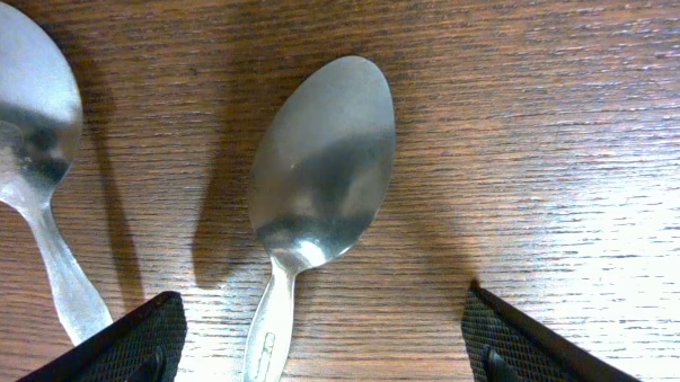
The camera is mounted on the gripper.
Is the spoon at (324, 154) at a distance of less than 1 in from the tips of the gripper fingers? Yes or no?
No.
